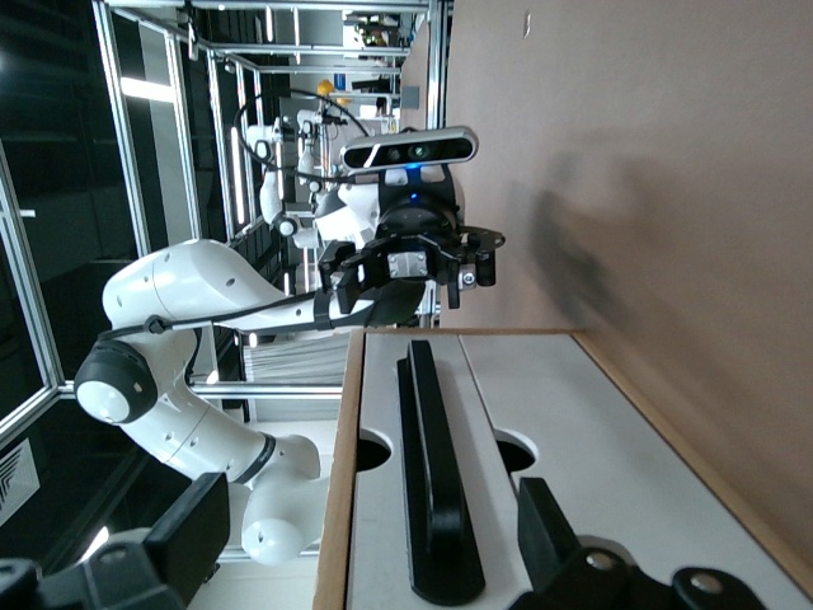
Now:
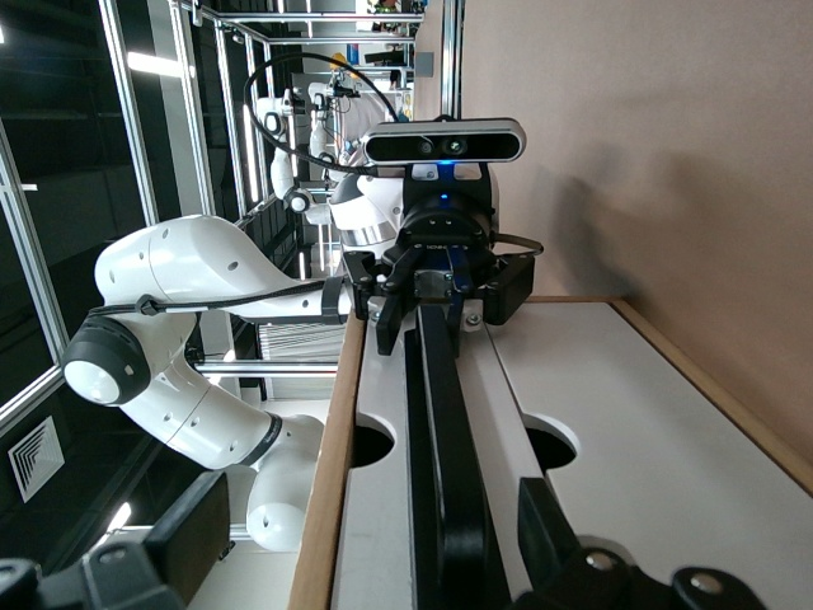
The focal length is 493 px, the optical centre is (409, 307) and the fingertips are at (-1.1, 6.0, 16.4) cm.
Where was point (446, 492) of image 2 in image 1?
[433, 484]
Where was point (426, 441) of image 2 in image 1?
[417, 449]
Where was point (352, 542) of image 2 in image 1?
[362, 525]
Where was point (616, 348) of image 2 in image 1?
[572, 373]
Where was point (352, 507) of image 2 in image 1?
[360, 501]
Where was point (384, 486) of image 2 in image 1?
[384, 485]
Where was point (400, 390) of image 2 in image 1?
[395, 410]
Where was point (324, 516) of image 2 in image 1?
[340, 506]
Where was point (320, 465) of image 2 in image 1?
[334, 465]
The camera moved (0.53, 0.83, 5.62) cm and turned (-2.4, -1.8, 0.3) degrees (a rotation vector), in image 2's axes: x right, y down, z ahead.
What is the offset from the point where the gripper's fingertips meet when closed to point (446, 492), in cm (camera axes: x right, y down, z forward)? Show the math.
Match in image 1: (433, 484)
Lens distortion: small
Corrected for the turn = (433, 484) rotated by (2.4, 1.8, -0.3) degrees = (449, 461)
Disparity in y = 461 − 492 = -31 px
Pixels from centre = 461 − 307 = 154 px
Depth = (focal length × move down − pixels from centre × move ahead) / disparity = (493 × 0.83 − 154 × 5.62) / (-31) = (409.19 − 865.48) / (-31) = -456.29 / (-31) = 14.7 cm
Right of the camera = (x − centre x) × depth / focal length = (446 − 409) × 14.7 / 493 = 1.1 cm
Down from the camera = (y − centre y) × depth / focal length = (492 − 307) × 14.7 / 493 = 5.5 cm
From the fingertips = (right, down, depth) − fingertips = (1.1, 5.5, 14.7) − (-1.1, 6.0, 16.4) = (2.2, -0.5, -1.7) cm
If I closed now, would that point be between the fingertips? maybe
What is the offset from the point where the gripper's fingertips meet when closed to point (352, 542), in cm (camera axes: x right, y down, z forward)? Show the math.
Match in image 1: (362, 525)
Lens distortion: small
Corrected for the turn = (362, 525) rotated by (2.4, 1.8, -0.3) degrees = (379, 500)
Disparity in y = 500 − 542 = -42 px
Pixels from centre = 500 − 307 = 193 px
Depth = (focal length × move down − pixels from centre × move ahead) / disparity = (493 × 0.83 − 193 × 5.62) / (-42) = (409.19 − 1084.66) / (-42) = -675.47 / (-42) = 16.1 cm
Right of the camera = (x − centre x) × depth / focal length = (352 − 409) × 16.1 / 493 = -1.9 cm
Down from the camera = (y − centre y) × depth / focal length = (542 − 307) × 16.1 / 493 = 7.7 cm
From the fingertips = (right, down, depth) − fingertips = (-1.9, 7.7, 16.1) − (-1.1, 6.0, 16.4) = (-0.8, 1.7, -0.3) cm
If I closed now, would that point be between the fingertips? maybe
